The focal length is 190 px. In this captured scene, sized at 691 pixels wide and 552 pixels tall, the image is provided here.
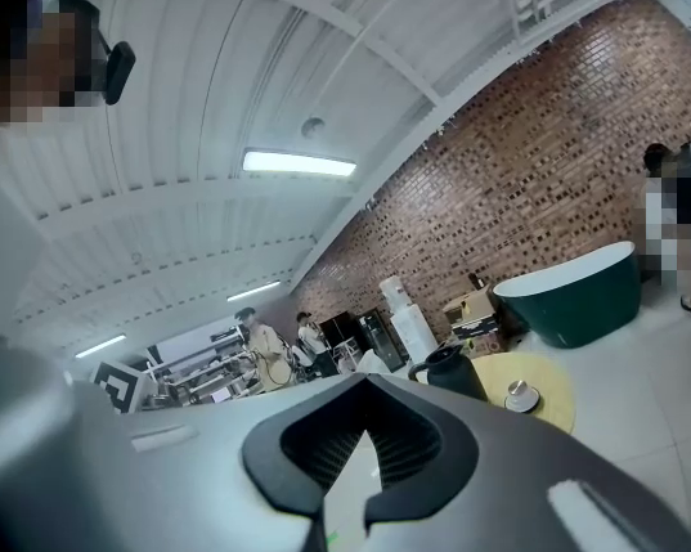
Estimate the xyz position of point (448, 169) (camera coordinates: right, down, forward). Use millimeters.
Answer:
(1099, -1194, 1810)

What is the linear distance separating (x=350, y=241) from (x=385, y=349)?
1854mm

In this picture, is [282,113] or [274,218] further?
[274,218]

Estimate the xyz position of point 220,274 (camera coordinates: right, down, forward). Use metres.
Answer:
(-2.421, -0.041, 3.495)

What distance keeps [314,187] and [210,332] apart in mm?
4881

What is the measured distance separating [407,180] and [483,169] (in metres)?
0.918

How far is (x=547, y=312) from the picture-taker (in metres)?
0.949

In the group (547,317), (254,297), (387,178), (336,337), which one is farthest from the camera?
(254,297)

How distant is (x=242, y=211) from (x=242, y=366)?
3.257 metres

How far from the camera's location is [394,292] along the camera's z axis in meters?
2.403

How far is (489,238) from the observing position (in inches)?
65.80

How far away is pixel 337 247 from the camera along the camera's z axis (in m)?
3.535

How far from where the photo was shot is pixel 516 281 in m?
1.470

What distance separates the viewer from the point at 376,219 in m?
2.732

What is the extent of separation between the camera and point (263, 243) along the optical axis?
10.960 ft

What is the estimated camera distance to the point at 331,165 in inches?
71.09

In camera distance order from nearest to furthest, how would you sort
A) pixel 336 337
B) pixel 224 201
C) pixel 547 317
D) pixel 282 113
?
1. pixel 547 317
2. pixel 282 113
3. pixel 224 201
4. pixel 336 337

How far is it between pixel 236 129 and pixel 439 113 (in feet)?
6.781

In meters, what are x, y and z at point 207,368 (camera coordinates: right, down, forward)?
(-2.862, 1.840, 3.357)

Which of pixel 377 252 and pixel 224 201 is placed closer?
pixel 224 201

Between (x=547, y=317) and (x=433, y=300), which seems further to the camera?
(x=433, y=300)

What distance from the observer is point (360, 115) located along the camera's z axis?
1773 mm

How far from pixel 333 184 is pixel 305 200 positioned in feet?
1.560
